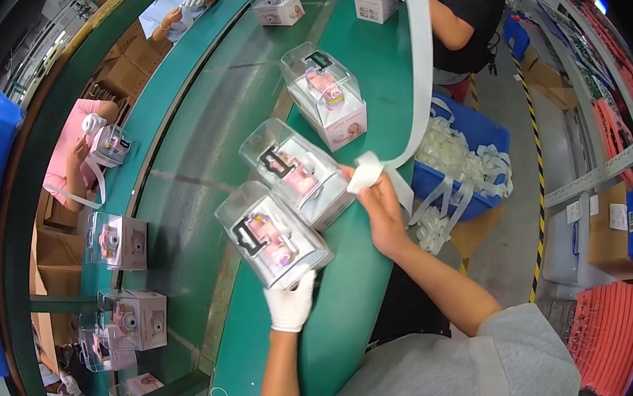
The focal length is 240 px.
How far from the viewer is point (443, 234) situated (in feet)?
3.404

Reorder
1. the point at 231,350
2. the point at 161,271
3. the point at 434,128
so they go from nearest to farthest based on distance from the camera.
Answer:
the point at 231,350
the point at 161,271
the point at 434,128

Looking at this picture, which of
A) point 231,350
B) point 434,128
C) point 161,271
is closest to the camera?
point 231,350

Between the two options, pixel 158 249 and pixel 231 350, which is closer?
pixel 231 350

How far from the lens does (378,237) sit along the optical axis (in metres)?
0.334

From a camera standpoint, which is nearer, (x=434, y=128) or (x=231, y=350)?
(x=231, y=350)

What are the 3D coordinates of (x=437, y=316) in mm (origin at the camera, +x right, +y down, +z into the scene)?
(279, 260, 441)

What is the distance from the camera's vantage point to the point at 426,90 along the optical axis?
0.356 metres

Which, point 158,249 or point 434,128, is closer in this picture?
point 158,249

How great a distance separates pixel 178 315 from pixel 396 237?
0.553 meters

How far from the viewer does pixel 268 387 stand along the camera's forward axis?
32.4cm

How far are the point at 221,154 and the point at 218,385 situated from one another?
23.33 inches

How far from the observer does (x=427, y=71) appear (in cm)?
32.7

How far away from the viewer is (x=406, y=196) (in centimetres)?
43.2

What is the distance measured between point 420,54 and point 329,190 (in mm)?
277

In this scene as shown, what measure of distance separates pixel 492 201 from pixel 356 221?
0.735 meters

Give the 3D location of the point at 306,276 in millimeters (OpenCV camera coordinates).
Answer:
(-16, 123, 361)

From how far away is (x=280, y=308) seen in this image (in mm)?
373

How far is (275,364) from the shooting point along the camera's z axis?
1.117 feet

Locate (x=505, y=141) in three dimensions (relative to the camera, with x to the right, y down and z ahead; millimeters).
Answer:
(892, -289, 837)

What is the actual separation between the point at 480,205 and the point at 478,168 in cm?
24.3

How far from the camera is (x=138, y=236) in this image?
0.537 metres

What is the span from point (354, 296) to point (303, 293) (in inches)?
4.36
